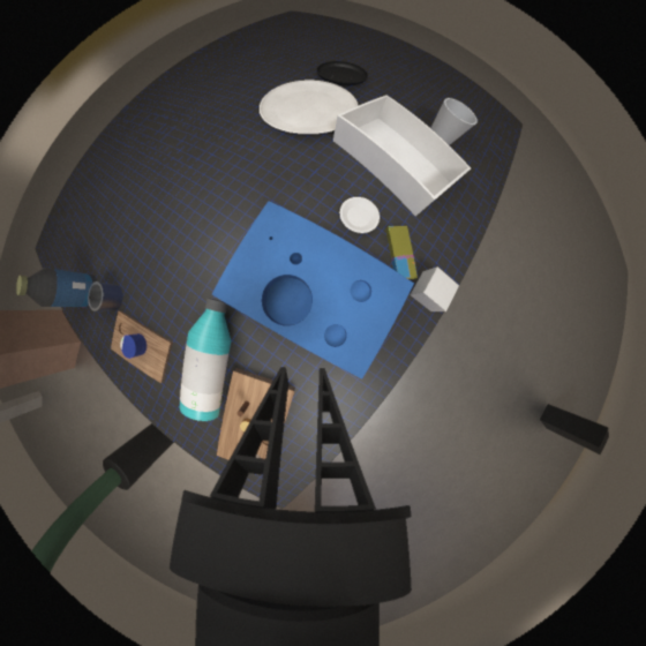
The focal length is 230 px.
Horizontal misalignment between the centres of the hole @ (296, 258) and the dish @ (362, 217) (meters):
0.123
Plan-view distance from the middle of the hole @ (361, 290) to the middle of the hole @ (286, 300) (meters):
0.080
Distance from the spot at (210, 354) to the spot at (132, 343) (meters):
0.152
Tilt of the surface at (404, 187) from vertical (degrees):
0
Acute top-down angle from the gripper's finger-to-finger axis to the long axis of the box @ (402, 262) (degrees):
81
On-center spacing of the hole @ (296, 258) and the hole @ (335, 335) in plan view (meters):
0.093
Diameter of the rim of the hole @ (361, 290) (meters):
0.024
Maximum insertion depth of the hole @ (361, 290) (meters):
0.008
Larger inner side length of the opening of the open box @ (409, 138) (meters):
0.186
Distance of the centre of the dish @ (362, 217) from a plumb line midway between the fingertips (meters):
0.200
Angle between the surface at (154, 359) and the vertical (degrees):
90
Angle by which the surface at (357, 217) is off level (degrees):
1
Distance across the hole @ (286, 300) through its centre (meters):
0.055
